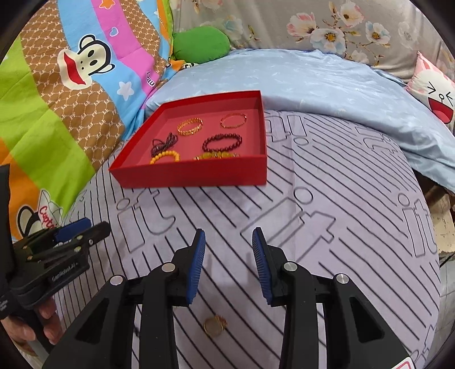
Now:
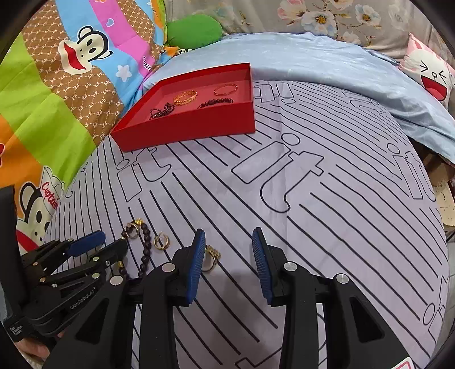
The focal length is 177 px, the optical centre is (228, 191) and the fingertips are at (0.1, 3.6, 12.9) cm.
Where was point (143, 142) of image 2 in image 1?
[144, 183]
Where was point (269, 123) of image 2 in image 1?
[281, 171]
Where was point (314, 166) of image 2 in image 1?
[325, 230]
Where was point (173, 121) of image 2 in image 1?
[178, 169]
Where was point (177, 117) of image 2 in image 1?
[182, 165]
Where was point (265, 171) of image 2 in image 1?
[275, 237]
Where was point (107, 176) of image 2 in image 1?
[107, 214]
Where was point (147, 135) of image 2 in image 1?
[148, 177]
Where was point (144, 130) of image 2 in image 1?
[146, 173]
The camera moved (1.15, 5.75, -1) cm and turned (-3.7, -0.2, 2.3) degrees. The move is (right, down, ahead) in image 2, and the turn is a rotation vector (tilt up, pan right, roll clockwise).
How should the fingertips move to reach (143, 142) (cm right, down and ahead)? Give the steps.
Match in image 1: (144, 183)
Lens distortion: too large to triangulate
Depth by eye ≈ 26.0 cm
Right of the camera ≈ -14.0 cm
Down from the camera ≈ -8.0 cm
From the fingertips = (right, down, depth) - fingertips = (-14.0, -8.0, 26.0) - (0.1, 3.6, 12.9) = (-14.1, -11.6, 13.1) cm
Between the fingers? no
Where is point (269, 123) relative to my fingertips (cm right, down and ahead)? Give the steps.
Match in image 1: (281, 171)
Lens distortion: too large to triangulate
Depth by eye ≈ 24.5 cm
Right of the camera ≈ 6.2 cm
Down from the camera ≈ -10.2 cm
From the fingertips = (right, down, depth) - fingertips = (6.2, -10.2, 24.5) - (0.1, 3.6, 12.9) = (6.1, -13.8, 11.6) cm
Between the fingers? no
